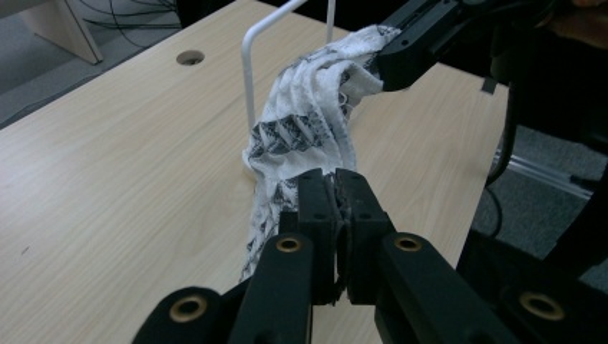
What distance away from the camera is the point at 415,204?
0.38m

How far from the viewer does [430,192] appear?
39.1cm

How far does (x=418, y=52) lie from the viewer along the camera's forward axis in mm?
133

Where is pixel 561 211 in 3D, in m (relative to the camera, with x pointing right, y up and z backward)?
(0.954, -0.145, -1.144)

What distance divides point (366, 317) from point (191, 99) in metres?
0.39

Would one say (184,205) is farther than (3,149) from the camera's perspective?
No

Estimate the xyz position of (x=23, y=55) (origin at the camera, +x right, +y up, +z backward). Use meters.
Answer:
(-1.453, 0.607, -1.603)

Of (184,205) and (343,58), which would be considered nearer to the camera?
(343,58)

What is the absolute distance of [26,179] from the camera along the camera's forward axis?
37.9cm

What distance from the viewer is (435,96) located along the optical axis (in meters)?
0.51

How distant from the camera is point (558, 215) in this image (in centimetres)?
113.3

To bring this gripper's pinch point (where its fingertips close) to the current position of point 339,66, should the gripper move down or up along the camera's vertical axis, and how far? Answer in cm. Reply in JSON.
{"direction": "up", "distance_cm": 5.5}

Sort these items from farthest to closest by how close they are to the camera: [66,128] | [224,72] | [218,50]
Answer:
[218,50] > [224,72] > [66,128]

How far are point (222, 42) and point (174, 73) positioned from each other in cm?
12.3

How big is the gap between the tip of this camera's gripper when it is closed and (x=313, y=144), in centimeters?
3.8

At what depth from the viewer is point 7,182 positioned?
37.6 centimetres

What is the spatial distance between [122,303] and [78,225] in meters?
0.11

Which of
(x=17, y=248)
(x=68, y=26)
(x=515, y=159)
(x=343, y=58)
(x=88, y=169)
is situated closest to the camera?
(x=343, y=58)

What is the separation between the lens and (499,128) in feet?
1.54

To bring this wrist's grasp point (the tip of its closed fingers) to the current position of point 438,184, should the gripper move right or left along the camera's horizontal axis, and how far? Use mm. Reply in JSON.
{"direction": "right", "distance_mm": 163}

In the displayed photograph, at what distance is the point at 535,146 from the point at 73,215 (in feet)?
5.20

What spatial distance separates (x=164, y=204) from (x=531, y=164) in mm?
1393

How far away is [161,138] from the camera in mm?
431

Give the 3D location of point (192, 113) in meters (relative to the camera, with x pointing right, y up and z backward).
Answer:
(-0.166, 0.087, -0.464)

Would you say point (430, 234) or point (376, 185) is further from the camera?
point (376, 185)

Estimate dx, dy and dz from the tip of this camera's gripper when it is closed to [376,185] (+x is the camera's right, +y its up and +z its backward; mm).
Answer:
(82, -9, -281)

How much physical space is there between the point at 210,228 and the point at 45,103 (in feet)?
4.96
